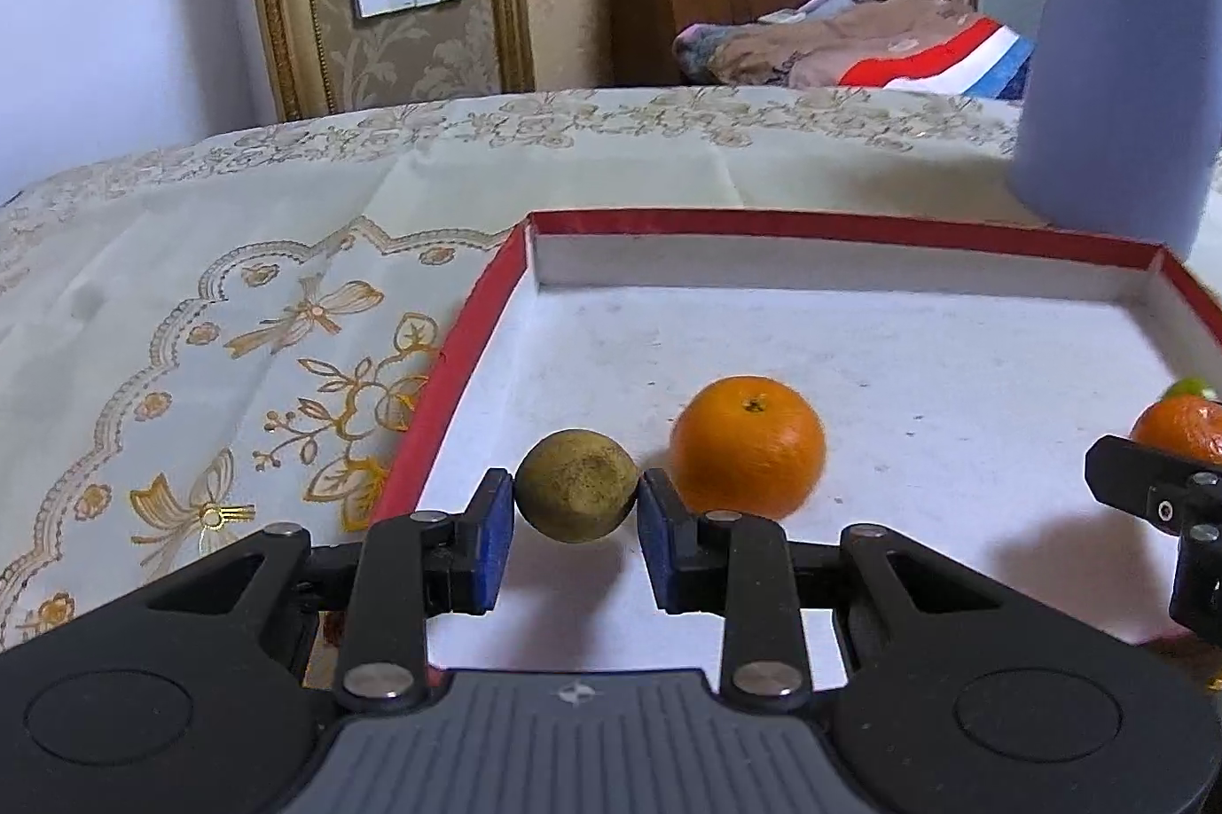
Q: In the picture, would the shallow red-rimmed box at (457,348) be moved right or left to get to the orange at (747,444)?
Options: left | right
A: right
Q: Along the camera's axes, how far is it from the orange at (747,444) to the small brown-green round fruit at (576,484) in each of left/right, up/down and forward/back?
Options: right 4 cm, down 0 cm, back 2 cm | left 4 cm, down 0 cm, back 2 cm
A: left 4 cm, down 0 cm, back 2 cm
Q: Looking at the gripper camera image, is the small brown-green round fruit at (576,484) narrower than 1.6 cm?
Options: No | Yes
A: No
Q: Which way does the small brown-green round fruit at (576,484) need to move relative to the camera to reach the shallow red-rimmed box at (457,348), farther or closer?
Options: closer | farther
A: farther
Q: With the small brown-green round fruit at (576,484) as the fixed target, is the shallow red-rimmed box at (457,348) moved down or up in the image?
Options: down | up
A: down
